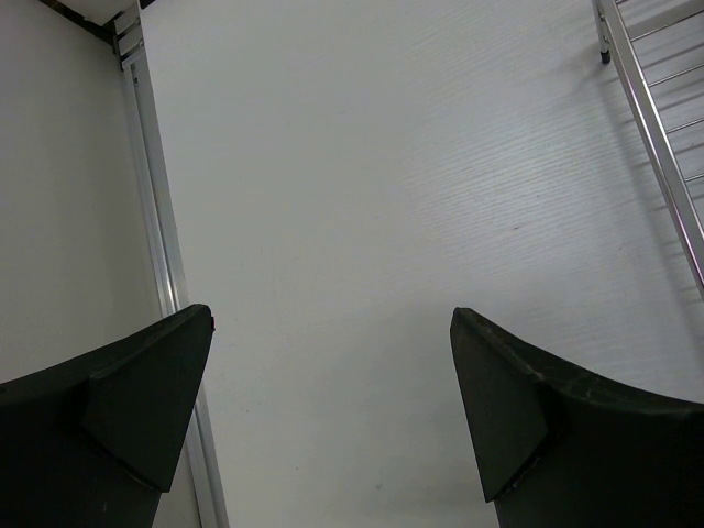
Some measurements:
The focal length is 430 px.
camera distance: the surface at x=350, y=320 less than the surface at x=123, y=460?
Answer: No.
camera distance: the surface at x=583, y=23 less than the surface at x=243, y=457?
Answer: Yes.
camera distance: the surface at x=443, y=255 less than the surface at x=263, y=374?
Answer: Yes.
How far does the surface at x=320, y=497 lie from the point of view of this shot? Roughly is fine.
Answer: 35 cm.
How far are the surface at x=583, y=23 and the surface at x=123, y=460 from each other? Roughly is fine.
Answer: 36 cm.
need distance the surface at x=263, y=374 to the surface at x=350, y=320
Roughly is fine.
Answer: 10 cm.
